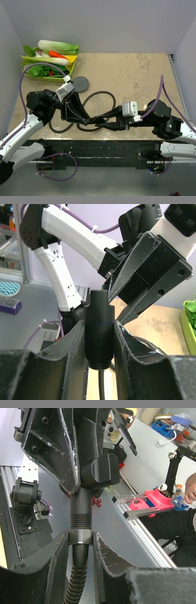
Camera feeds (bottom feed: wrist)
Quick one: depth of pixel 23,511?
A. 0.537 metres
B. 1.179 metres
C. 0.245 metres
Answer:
A
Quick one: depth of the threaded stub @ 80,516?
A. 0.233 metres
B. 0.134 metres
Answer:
B
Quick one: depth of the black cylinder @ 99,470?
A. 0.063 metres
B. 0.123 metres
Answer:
B
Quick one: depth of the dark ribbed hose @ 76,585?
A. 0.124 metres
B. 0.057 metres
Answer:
A
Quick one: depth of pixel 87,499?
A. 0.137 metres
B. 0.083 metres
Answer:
A
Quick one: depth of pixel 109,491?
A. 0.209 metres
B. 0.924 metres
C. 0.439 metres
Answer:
B
